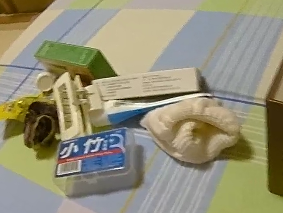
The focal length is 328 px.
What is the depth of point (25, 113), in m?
0.39
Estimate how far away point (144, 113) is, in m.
0.38
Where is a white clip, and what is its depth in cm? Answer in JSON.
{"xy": [69, 106], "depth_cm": 36.1}
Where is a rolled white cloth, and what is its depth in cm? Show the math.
Location: (194, 130)
Endpoints: (183, 100), (202, 163)
Size in pixels = √((202 - 183)² + (163 - 100)²) = 66 px
Real size ≈ 6.4 cm
Depth = focal length · real size / size in pixels = 328 · 6.4 / 66 = 31.8 cm
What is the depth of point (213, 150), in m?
0.31
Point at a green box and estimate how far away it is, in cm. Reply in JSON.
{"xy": [73, 57], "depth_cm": 40.1}
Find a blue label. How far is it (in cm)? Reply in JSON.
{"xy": [98, 163], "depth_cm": 31.4}
